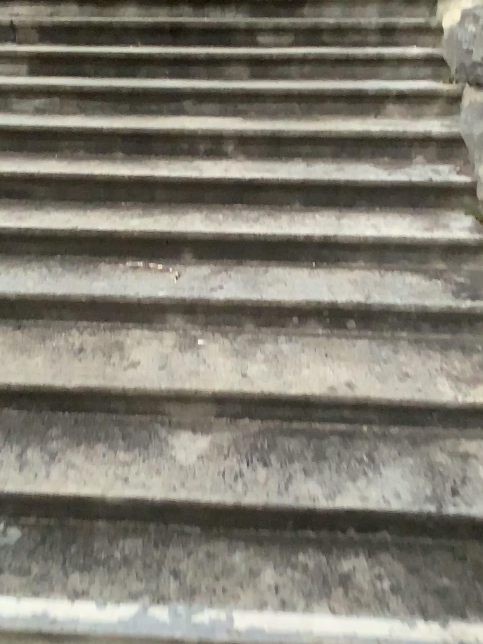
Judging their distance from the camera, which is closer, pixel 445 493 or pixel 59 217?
pixel 445 493

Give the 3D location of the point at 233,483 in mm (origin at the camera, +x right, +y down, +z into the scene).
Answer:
(-22, 442, 2021)

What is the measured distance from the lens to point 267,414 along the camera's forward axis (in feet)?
7.48

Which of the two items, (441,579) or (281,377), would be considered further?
(281,377)

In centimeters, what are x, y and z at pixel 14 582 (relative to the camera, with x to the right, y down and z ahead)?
(-57, 65, 187)

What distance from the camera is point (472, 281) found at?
8.51ft

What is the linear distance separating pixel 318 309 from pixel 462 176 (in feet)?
3.07

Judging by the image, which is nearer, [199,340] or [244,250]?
[199,340]

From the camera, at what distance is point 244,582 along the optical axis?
186cm

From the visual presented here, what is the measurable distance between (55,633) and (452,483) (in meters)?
1.10

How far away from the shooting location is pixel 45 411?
2.29m

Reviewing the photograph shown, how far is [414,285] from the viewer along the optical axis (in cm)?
257

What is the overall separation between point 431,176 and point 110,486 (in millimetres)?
1823

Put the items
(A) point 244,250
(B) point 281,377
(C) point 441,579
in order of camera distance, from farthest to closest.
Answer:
(A) point 244,250
(B) point 281,377
(C) point 441,579

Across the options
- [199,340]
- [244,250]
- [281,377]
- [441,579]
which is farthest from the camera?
[244,250]

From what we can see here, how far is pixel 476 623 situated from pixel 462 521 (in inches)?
10.2

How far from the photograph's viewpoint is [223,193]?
3.04 metres

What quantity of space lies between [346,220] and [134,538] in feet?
4.89

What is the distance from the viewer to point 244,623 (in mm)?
1724

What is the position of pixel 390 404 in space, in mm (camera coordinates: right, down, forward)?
(457, 253, 2229)

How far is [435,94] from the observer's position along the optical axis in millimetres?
3504

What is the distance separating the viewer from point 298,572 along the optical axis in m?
1.89

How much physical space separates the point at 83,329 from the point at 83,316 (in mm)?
79
